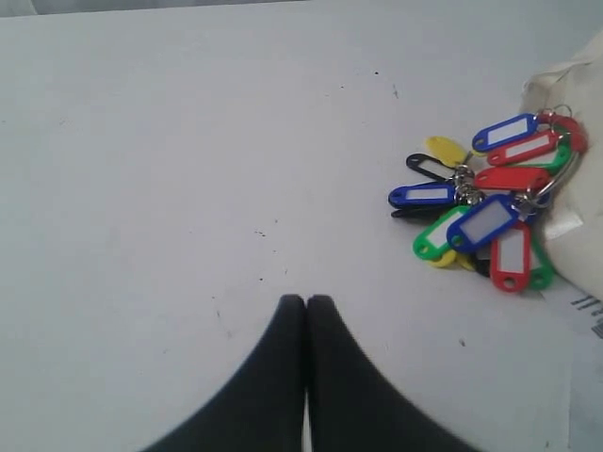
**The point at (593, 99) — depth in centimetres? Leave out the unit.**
31.2

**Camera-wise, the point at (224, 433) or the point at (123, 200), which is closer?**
point at (224, 433)

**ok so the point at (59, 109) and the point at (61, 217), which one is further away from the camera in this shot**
point at (59, 109)

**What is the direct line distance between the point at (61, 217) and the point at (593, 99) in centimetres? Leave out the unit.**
37.7

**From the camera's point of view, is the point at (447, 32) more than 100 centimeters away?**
nope

